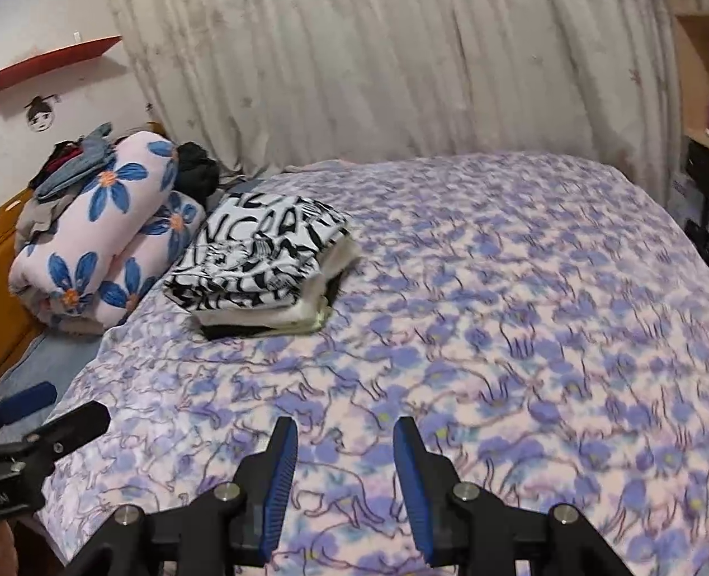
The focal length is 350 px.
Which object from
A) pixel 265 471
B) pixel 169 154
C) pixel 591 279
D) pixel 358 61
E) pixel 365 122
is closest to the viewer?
pixel 265 471

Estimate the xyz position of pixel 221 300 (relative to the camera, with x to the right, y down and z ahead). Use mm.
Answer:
(-231, 17, 565)

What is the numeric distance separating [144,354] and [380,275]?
0.522 metres

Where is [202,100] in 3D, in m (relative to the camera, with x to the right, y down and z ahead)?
(-0.666, -0.875, 1.274)

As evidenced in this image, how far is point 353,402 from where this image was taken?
0.431 metres

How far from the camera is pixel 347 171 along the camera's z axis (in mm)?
1286

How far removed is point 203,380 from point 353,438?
29.2 cm

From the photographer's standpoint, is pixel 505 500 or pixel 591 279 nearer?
pixel 505 500

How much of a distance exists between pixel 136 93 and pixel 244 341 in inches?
64.62

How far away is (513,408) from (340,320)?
31.8cm

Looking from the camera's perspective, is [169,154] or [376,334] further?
[169,154]

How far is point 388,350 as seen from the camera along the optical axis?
19.51 inches

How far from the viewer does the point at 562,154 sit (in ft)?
3.740

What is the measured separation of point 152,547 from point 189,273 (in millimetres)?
568

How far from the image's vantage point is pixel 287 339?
569 millimetres

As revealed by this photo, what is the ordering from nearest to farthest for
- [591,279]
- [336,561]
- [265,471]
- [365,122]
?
[265,471]
[336,561]
[591,279]
[365,122]

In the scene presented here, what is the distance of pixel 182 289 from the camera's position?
56.6 centimetres

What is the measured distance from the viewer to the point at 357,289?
0.641 m

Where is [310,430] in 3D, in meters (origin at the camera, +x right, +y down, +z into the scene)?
(-0.055, 0.179, 0.404)

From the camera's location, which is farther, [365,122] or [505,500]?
[365,122]

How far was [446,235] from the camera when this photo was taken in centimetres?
71.8

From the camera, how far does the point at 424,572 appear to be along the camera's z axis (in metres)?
0.229

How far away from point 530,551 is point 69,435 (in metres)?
0.184
